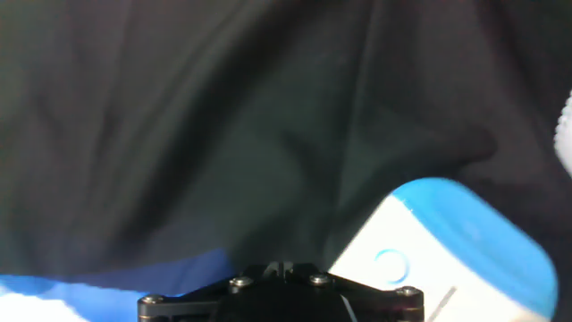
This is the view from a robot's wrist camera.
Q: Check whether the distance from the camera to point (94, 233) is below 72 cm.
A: yes
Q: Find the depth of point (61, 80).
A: 33.6 cm
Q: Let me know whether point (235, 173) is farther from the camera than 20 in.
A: no
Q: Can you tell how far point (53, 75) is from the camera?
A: 33.6 cm
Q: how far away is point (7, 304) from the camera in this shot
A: 33.0 cm
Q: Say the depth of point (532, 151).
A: 33.5 cm
